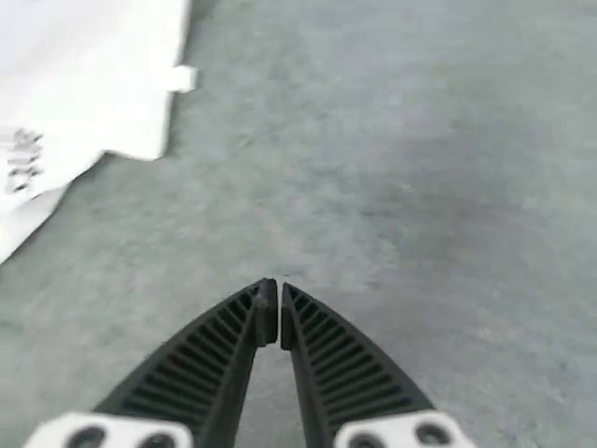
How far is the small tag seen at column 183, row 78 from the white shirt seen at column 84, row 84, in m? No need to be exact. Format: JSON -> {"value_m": 0.06}
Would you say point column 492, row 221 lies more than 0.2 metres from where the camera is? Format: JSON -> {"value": true}
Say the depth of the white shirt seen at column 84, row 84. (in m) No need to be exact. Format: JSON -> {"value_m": 0.26}
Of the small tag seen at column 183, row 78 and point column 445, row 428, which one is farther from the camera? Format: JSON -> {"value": "small tag seen at column 183, row 78"}
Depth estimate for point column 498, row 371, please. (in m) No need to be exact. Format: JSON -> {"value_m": 0.33}
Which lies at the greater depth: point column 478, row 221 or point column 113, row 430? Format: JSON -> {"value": "point column 478, row 221"}
